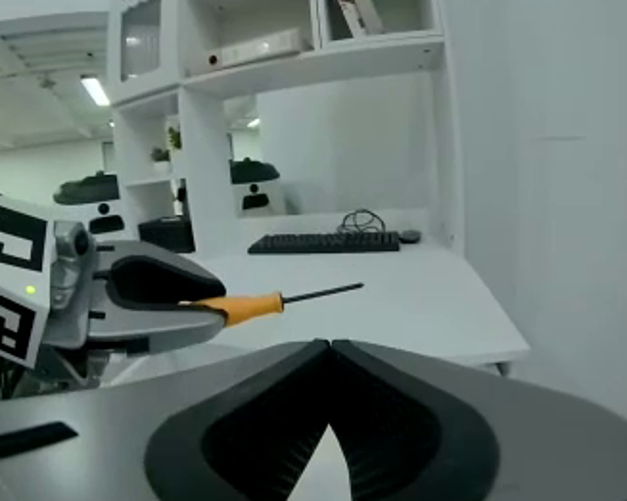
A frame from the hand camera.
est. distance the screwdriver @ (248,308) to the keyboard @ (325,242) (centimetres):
58.3
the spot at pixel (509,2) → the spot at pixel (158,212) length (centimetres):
127.4
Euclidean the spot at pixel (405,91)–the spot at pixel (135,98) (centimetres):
89.8
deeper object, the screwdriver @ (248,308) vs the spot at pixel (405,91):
spot at pixel (405,91)
